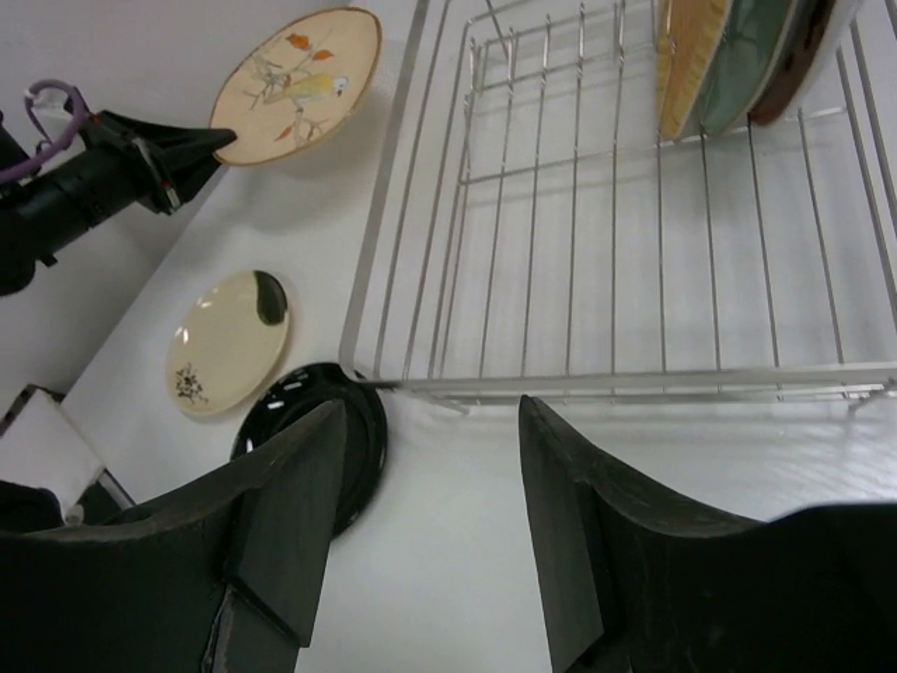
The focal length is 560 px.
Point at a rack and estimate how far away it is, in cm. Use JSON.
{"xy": [555, 253], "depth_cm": 42.9}
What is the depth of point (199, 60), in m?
0.639
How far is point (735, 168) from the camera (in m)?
0.396
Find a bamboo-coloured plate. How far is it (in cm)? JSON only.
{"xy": [300, 84], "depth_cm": 53.7}
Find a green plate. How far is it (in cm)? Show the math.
Position in the image: (758, 28)
Opposite edges: (717, 50), (773, 73)
Size in the image = √((773 - 717)² + (73 - 50)²) = 61 px
Actual size ≈ 3.1 cm
Distance from the camera = focal length · actual size / size in the image = 560 · 3.1 / 61 = 28.5 cm
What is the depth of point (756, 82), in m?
0.292
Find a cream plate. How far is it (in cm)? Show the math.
Position in the image: (229, 340)
Opposite edges: (181, 408), (274, 278)
Size in the image = √((274 - 181)² + (408 - 278)²) = 160 px
Actual size ≈ 14.9 cm
Distance from the camera = focal length · actual size / size in the image = 560 · 14.9 / 160 = 52.1 cm
